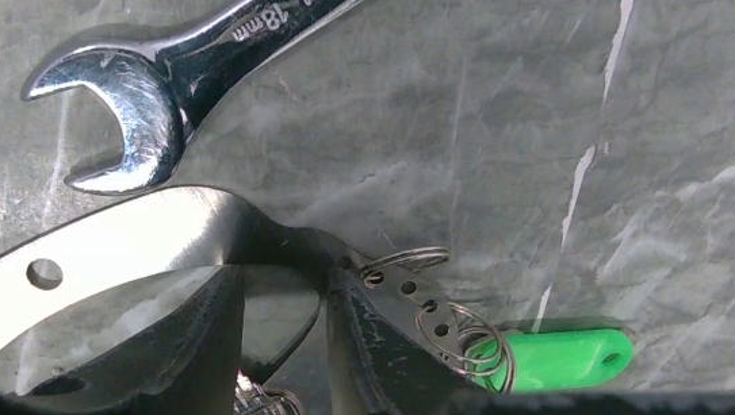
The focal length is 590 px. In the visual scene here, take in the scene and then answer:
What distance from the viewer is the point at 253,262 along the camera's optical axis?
149 mm

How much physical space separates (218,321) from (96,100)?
0.059 m

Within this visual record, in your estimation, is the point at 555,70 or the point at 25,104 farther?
the point at 555,70

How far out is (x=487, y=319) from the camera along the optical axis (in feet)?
0.558

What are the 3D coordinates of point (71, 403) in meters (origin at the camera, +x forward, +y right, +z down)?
(0.061, -0.033, 0.022)

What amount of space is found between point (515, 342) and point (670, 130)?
2.74 inches

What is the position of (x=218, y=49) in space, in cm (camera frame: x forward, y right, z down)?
(12.3, -3.2, -3.4)

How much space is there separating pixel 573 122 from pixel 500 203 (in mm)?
26

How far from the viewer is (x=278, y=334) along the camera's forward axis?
0.524 ft

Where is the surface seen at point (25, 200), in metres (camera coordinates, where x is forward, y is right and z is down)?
(0.130, -0.081, -0.002)

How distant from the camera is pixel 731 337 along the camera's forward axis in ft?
0.624

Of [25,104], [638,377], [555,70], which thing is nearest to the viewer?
[25,104]

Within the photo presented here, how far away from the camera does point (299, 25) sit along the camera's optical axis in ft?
0.410

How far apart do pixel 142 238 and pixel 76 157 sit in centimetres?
2.5

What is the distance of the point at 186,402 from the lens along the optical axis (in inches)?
3.03

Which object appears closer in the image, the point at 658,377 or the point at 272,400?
the point at 272,400

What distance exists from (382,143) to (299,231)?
0.030m

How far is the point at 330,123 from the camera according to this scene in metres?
0.137

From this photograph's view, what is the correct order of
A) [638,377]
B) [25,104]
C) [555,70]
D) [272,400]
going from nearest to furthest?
[25,104]
[555,70]
[272,400]
[638,377]

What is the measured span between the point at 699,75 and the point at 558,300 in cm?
6.8

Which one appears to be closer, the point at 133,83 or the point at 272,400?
the point at 133,83

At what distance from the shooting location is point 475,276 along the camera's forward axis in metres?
0.163

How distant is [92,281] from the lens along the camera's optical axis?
0.142m
